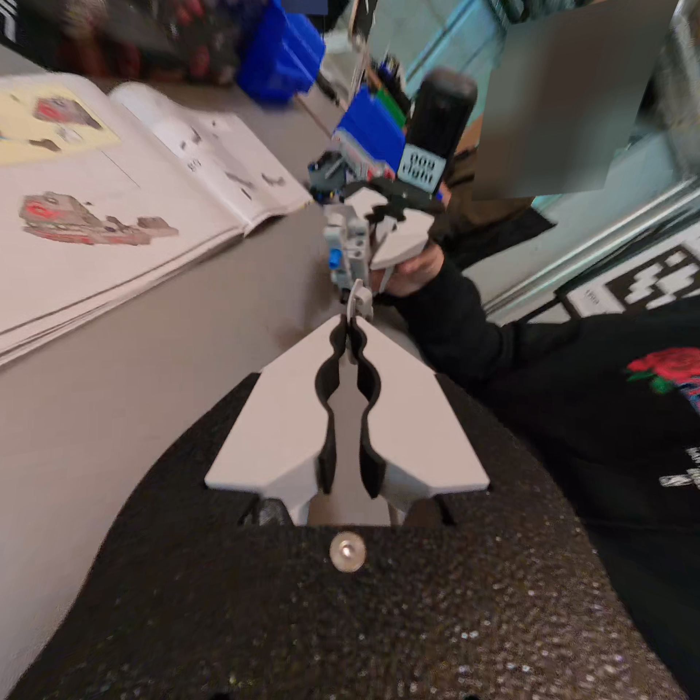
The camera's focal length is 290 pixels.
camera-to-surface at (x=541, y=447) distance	29.6cm
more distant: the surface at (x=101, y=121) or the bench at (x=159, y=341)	The surface at (x=101, y=121)
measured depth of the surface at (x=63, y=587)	9.5cm
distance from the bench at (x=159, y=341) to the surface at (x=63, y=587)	10.3cm
